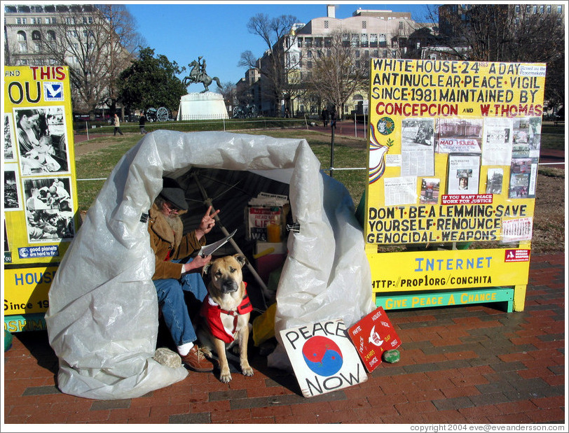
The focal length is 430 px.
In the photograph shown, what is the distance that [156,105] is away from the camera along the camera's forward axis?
3769 centimetres

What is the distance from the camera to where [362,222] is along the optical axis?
4.23 metres

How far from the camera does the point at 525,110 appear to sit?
401cm

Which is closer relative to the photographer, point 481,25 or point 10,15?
point 481,25

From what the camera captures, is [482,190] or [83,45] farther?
[83,45]

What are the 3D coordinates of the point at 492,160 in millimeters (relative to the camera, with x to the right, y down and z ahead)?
(1951, -527, 4035)

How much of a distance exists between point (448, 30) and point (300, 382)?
16.8 meters

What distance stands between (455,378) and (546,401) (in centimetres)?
61

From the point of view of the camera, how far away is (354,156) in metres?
15.1

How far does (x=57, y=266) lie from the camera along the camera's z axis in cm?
385

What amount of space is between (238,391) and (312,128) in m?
26.3

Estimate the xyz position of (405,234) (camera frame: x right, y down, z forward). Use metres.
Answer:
(1.15, 0.17, 4.07)

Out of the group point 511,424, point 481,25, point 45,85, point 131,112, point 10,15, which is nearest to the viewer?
point 511,424

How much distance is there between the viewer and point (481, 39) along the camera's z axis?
13477 millimetres

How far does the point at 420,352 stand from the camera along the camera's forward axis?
3703mm

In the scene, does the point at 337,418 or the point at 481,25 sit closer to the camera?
the point at 337,418

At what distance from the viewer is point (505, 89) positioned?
3965 mm

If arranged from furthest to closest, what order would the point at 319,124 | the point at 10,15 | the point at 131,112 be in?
the point at 10,15
the point at 131,112
the point at 319,124

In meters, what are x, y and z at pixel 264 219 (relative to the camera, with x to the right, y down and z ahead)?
(-0.22, 0.04, 4.66)

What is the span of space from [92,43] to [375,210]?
163 ft

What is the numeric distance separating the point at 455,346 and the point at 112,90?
48.4 m

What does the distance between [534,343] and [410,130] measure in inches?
86.6

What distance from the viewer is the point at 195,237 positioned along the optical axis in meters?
4.00
